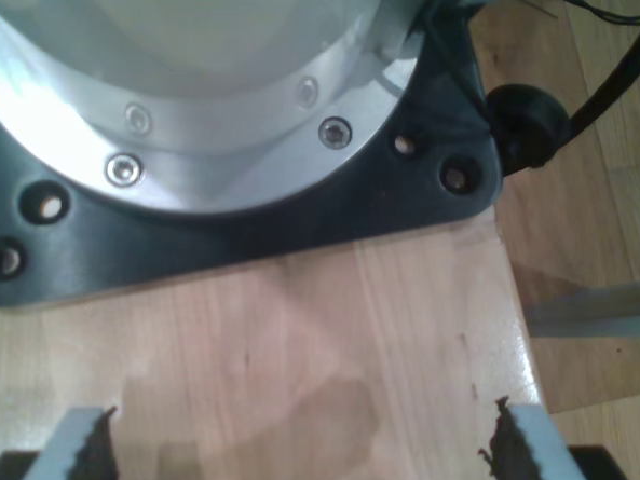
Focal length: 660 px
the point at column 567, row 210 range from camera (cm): 96
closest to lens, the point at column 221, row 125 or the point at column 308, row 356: point at column 221, row 125
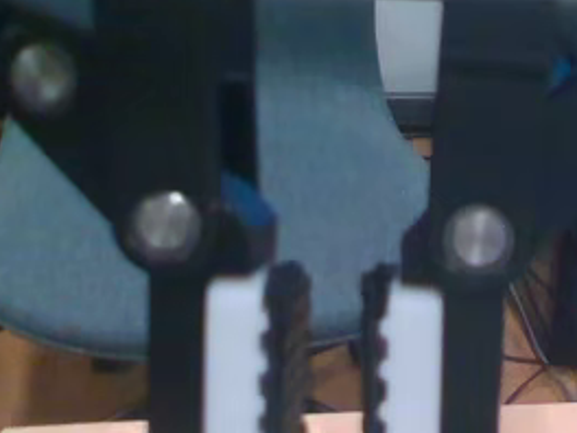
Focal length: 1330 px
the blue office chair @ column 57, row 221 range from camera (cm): 139
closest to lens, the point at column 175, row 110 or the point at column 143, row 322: point at column 175, row 110
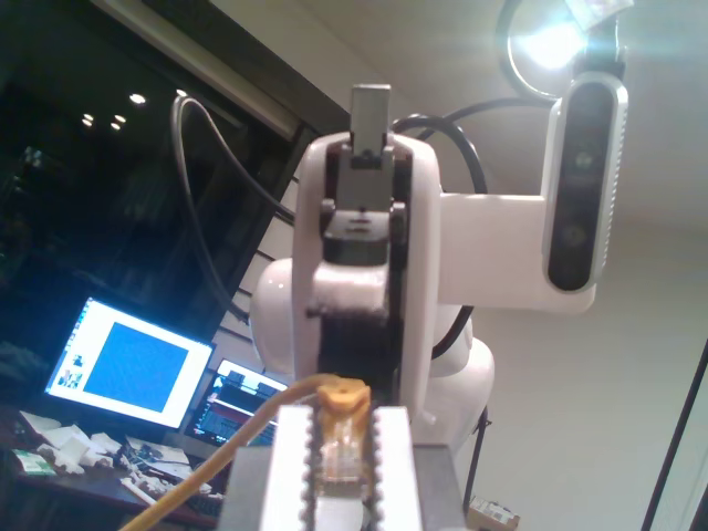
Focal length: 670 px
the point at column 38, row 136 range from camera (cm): 274
